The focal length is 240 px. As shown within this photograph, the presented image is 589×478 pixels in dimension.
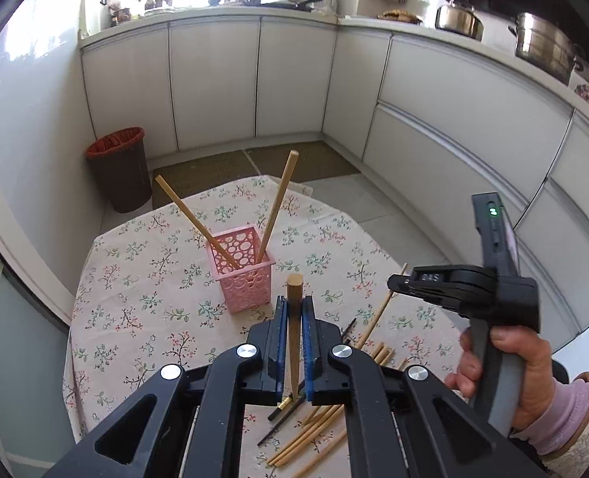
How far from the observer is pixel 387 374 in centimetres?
6.7

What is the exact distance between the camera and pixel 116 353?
0.873 feet

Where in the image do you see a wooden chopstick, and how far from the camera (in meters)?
(294, 334), 0.128 meters

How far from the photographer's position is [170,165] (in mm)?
1090

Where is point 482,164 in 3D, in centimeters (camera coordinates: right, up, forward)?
(57.4, 23.3, 55.9)

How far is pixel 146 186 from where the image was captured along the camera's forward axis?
881 mm

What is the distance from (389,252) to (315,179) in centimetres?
49.4

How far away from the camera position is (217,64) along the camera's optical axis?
2.712 feet

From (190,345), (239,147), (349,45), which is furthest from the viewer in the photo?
(239,147)

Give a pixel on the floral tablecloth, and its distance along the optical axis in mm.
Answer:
(138, 302), 335 mm

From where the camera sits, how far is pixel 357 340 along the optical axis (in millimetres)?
332

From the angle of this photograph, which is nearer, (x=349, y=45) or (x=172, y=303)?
(x=172, y=303)

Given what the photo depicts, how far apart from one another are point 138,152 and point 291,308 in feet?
3.08

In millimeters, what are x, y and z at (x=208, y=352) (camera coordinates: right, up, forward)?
(-119, -157, 299)

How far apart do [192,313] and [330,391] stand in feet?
1.07

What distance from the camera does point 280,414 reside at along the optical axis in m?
0.25

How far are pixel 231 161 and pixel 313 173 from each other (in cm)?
41.2

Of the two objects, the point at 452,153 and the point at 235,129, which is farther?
the point at 235,129

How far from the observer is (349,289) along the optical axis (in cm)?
39.5
